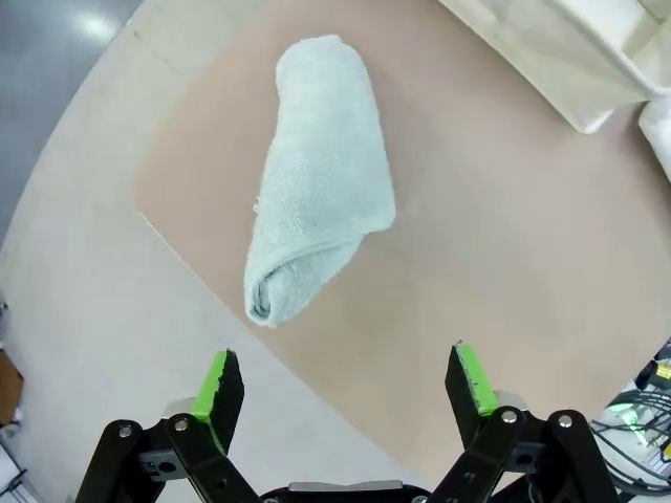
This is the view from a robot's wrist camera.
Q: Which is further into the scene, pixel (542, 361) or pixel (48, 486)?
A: Pixel (48, 486).
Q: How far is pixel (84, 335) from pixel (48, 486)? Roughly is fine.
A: 1702 millimeters.
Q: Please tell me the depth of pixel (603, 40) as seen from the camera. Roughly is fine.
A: 178 millimeters.
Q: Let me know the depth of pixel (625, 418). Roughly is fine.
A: 456 millimeters.
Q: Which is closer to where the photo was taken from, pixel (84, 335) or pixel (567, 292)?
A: Pixel (567, 292).
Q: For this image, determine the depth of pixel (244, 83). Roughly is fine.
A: 348 millimeters.
